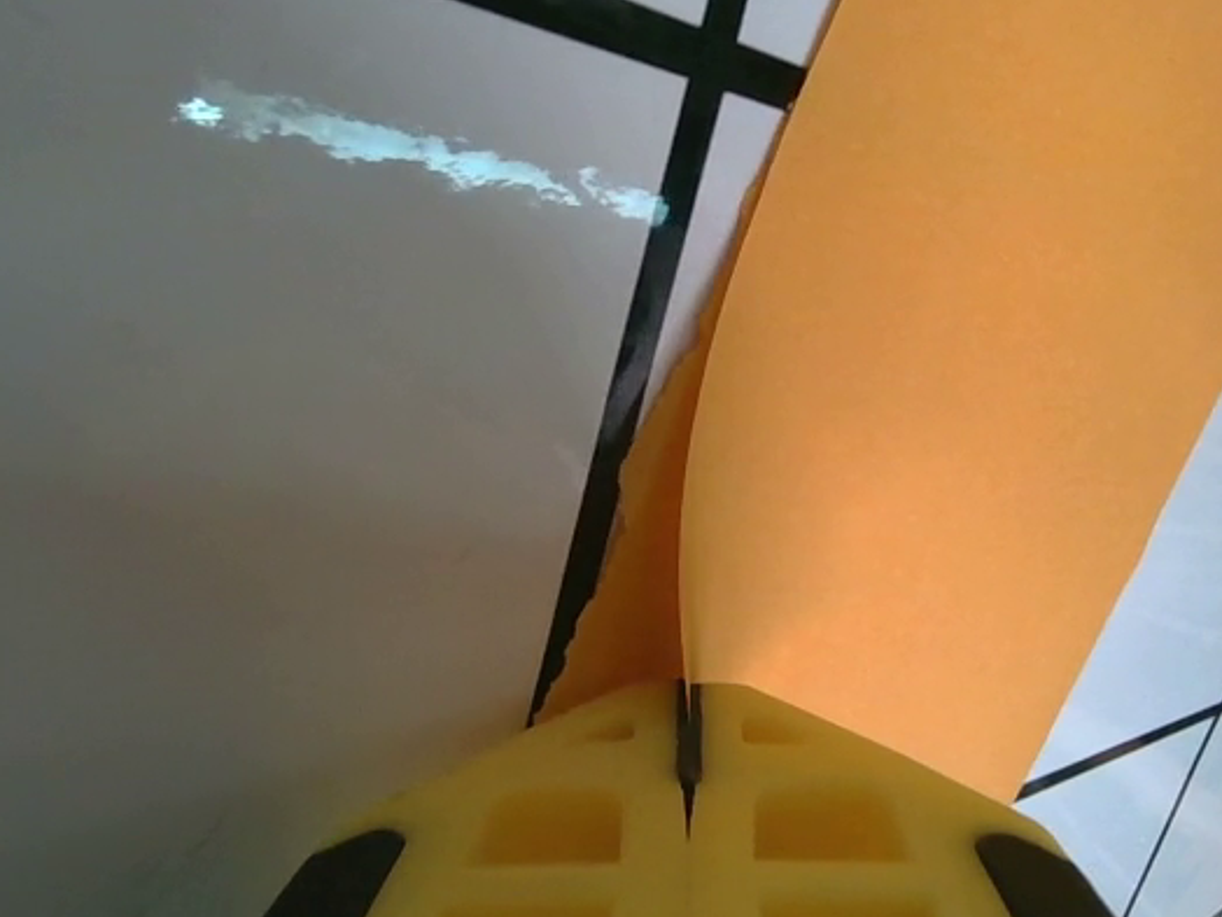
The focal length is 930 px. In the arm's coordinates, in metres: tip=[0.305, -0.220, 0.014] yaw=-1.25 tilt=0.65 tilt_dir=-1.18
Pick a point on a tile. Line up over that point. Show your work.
Tile: pixel (1164, 656)
Going straight down, the gripper lands at: (657, 697)
Error right in the image ≈ 0.124 m
Error up in the image ≈ -0.055 m, ignoring height (the point only appears above the landing spot because of the viewpoint)
Image right, in the arm's axes = (cos(yaw), sin(yaw)) = (cos(-1.25), sin(-1.25)) = (0.315, -0.949)
Image up, in the arm's axes = (-sin(yaw), cos(yaw)) = (0.949, 0.315)
Move = error right × image right + error up × image up = 0.124 × (0.315, -0.949) + (-0.055) × (0.949, 0.315) = (-0.013, -0.135) m
Target = tip + move = (0.305, -0.220) + (-0.013, -0.135) = (0.292, -0.355) m
Distance to move = √((-0.013)² + (-0.135)²) = 0.136 m
Lined up to begin with (within 0.02 m)? 0.136 ≥ 0.02, so no
